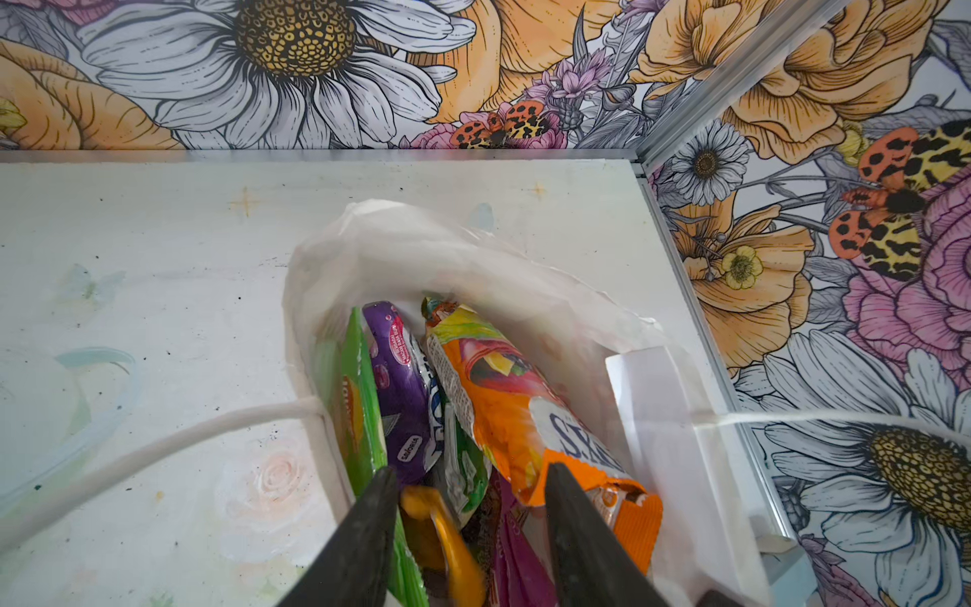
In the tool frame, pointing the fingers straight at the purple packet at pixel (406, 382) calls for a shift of 1.7 inches to the left and 2.5 inches down.
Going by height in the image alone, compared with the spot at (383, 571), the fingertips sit higher.
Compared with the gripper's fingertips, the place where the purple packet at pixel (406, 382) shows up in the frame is higher.
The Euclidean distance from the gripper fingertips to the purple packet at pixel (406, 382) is 5.4 inches.
